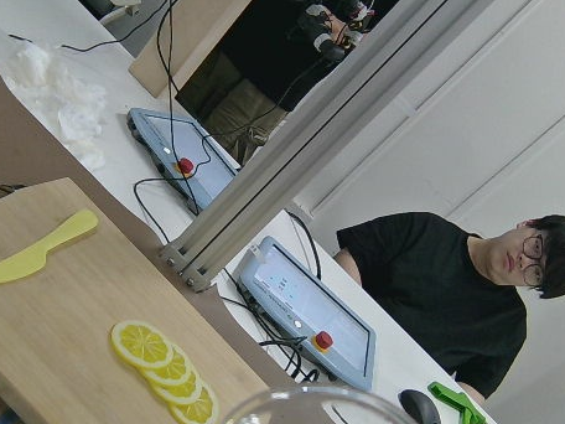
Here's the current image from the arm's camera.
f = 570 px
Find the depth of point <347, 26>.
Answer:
4.1 ft
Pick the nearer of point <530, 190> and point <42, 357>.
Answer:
Point <42, 357>
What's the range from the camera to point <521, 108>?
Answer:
7.6 ft
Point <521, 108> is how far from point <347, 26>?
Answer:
4.4 ft
